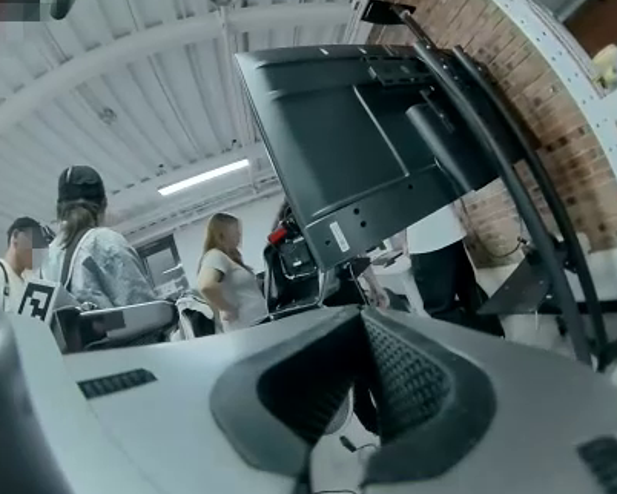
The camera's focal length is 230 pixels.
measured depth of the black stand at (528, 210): 433 mm
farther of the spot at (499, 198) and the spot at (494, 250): the spot at (494, 250)
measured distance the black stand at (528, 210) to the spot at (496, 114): 382 mm
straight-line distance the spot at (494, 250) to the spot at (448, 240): 675 mm
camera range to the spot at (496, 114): 529 mm
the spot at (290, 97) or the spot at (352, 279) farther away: the spot at (352, 279)
